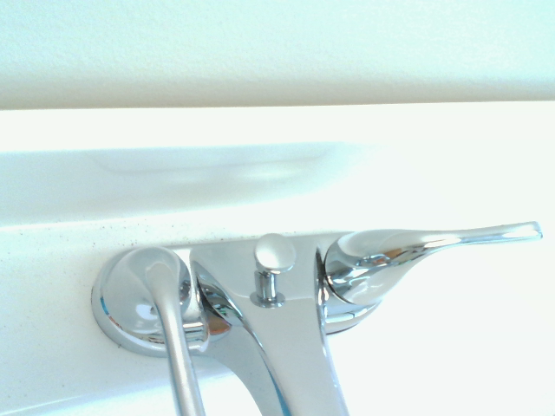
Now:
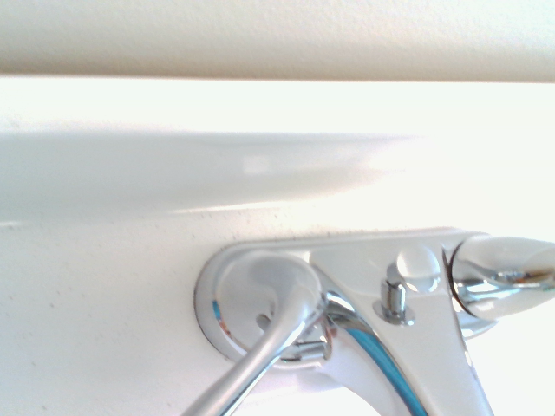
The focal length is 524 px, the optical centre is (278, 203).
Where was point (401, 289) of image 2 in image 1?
[270, 276]
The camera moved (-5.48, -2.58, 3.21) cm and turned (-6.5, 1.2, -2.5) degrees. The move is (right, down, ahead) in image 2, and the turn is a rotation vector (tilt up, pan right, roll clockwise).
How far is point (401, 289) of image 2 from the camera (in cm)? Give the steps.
In image 1: (270, 276)
Lens distortion: small
With the camera's turn undone = (270, 276) rotated by (6.5, -1.2, 2.5) degrees = (257, 215)
Parallax in x = 257 - 401 = -144 px
Pixels from centre = 257 - 278 = -21 px
Depth = (focal length * move right - pixels from centre * move ahead) / parallax = (524 * (-5.48) - (-21) * 3.21) / (-144) = (-2871.52 - (-67.41)) / (-144) = -2804.11 / (-144) = 19.5 cm
